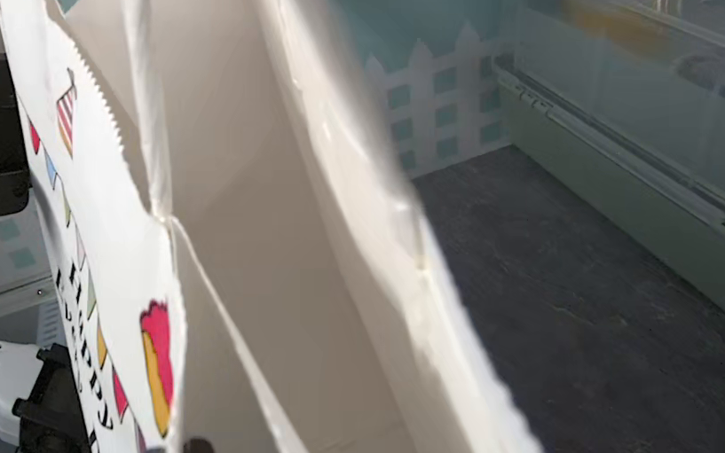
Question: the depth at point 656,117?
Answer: roughly 61.8 cm

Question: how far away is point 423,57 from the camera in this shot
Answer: roughly 78.8 cm

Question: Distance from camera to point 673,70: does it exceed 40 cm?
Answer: yes

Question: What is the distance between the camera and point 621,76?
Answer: roughly 63.6 cm

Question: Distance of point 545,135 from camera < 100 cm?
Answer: yes

